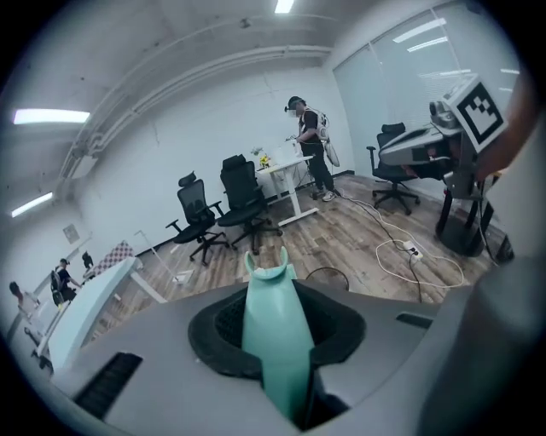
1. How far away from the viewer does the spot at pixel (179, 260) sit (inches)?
71.2 in.
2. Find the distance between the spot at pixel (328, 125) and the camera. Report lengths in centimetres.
228.2 cm.
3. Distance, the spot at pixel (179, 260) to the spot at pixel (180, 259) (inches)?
0.8 in.
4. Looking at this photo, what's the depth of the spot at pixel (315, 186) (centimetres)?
267.9 cm.
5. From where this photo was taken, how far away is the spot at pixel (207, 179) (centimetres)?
236.7 cm.
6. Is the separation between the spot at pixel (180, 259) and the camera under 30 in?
No.
